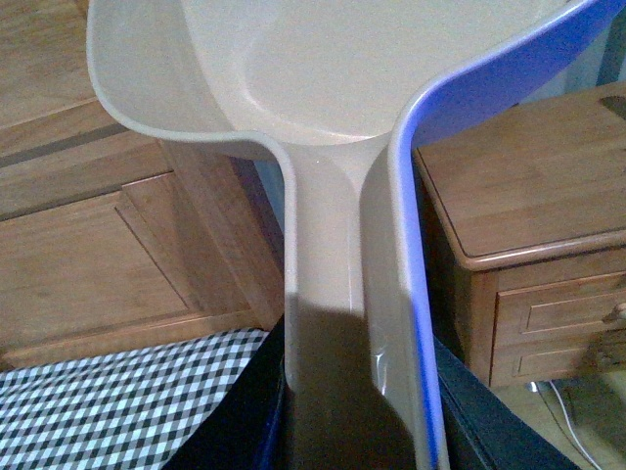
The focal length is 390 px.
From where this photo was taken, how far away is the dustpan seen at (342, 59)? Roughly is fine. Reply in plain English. The distance from the camera to the dustpan seen at (342, 59) is 18 centimeters.
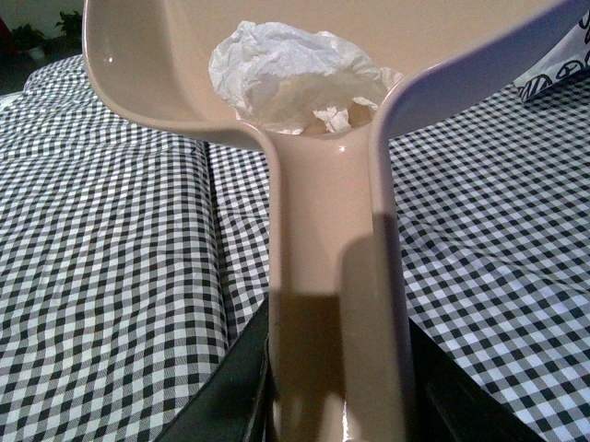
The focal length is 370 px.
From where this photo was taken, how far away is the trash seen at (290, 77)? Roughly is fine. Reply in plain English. The distance from the camera to the trash seen at (290, 77) is 13 centimeters.
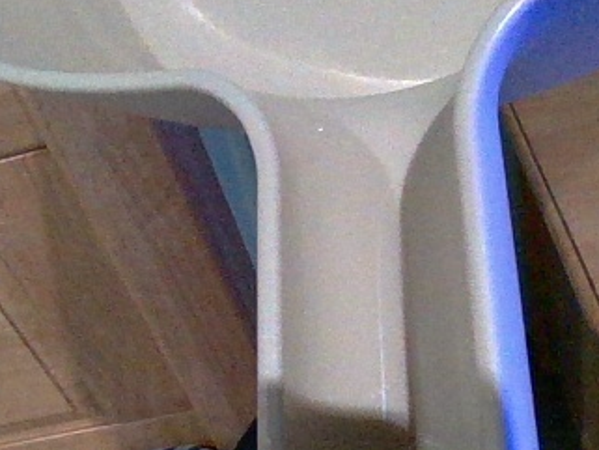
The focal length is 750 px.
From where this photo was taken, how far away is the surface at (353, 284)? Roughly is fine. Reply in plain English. The distance from the camera to the surface at (353, 284) is 9 centimeters.
